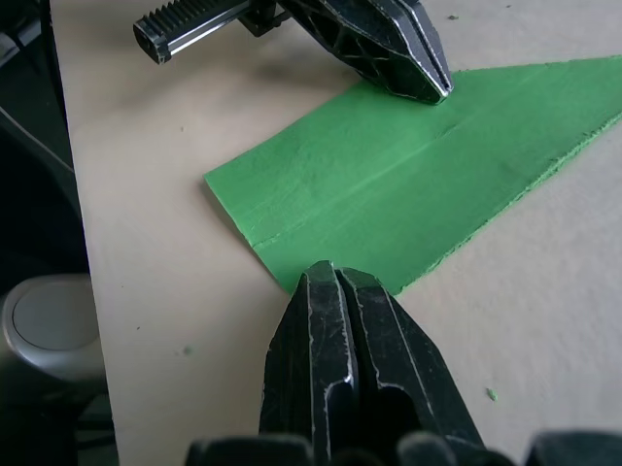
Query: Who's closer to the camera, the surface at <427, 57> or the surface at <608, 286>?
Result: surface at <608, 286>
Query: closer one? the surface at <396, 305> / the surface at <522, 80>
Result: surface at <396, 305>
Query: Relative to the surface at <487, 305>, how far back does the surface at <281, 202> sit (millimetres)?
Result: 29
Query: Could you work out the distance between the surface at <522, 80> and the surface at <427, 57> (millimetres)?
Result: 37
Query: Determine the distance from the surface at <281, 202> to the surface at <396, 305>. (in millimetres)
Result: 64
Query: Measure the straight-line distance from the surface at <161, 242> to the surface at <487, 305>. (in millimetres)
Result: 102
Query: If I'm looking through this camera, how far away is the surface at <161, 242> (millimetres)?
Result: 128
